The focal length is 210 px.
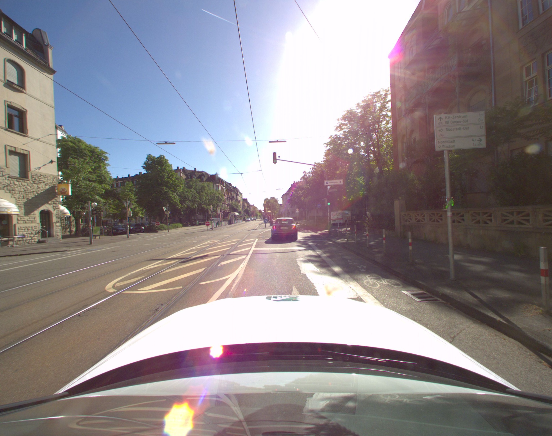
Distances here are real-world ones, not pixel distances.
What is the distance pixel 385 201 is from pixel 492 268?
8160 mm

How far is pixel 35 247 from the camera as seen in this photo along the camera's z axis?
14.6m

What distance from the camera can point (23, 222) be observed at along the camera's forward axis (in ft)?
52.5

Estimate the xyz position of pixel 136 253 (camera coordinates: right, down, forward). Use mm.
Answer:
(-7001, 1752, 10106)

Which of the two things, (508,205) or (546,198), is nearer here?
(508,205)

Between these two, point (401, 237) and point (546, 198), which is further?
point (401, 237)

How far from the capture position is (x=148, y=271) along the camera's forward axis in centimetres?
609

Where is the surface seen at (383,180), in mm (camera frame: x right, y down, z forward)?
(5759, -2008, 11456)

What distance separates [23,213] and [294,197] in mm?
65679

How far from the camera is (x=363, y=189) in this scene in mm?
40088

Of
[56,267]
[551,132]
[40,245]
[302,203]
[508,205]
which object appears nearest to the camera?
[551,132]

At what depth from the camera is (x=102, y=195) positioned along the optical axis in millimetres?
30951

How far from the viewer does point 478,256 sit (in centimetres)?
592

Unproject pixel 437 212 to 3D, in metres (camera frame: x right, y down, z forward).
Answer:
(6.71, -0.17, 8.79)

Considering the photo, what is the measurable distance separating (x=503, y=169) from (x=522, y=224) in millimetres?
2432

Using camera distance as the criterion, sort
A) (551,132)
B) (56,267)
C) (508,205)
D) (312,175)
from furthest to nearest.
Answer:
(312,175)
(56,267)
(508,205)
(551,132)

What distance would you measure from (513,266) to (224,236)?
1570 cm

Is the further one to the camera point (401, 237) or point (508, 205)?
point (401, 237)

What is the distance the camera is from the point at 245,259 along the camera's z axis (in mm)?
7499

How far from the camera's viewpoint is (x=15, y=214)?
1529cm

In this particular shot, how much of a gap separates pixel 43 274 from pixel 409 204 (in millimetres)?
16106

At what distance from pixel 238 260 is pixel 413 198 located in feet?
33.3

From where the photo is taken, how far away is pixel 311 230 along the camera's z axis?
21084 mm
